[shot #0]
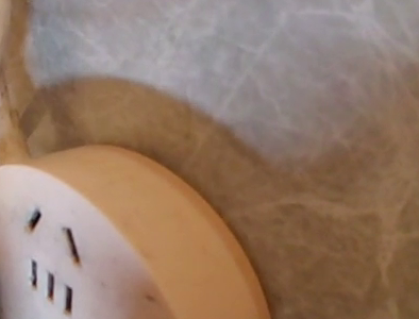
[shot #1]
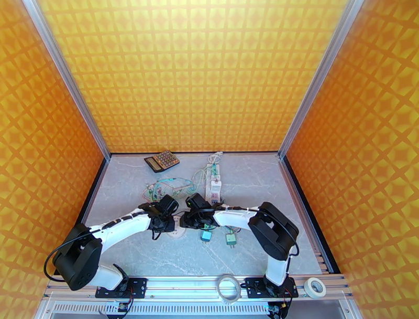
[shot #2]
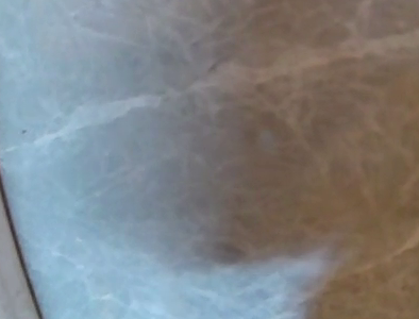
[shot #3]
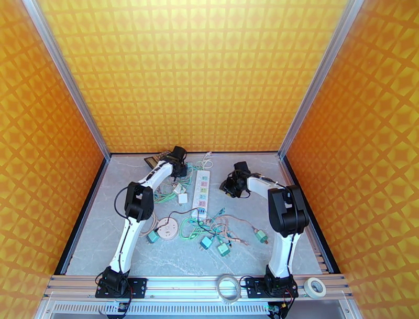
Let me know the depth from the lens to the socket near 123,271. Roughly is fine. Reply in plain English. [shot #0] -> Maybe 8cm.
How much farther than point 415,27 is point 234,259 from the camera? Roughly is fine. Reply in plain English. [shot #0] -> Point 234,259 is 2cm farther back.
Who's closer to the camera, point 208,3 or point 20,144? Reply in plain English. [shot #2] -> I'd say point 208,3.
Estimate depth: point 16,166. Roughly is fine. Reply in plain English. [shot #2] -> Close to 14cm.
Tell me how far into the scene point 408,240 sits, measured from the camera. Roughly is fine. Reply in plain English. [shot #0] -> Estimated at 8cm.
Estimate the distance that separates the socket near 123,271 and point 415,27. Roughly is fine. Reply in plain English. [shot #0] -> About 7cm apart.
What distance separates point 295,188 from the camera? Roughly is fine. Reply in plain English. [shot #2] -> The depth is 10cm.
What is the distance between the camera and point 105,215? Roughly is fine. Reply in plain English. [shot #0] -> Its depth is about 8cm.
